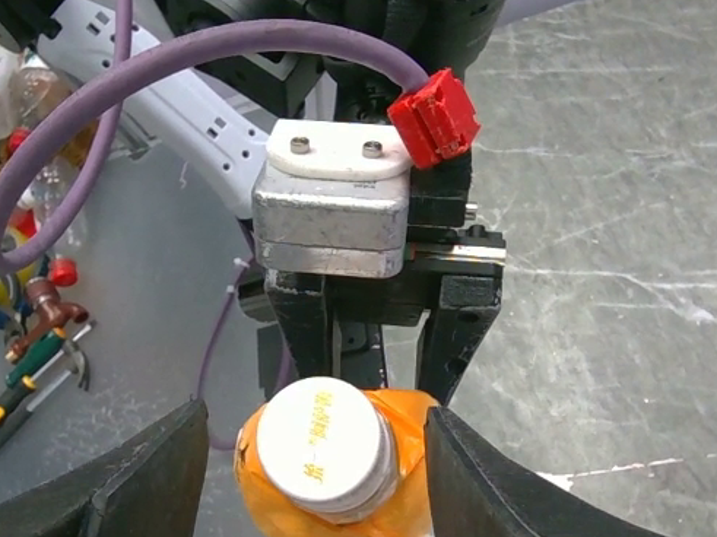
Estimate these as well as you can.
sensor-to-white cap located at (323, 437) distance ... 14.5 centimetres
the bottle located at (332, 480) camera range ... 14.2 centimetres
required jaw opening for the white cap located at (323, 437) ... 3.2 centimetres
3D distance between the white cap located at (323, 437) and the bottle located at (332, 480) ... 1.0 centimetres
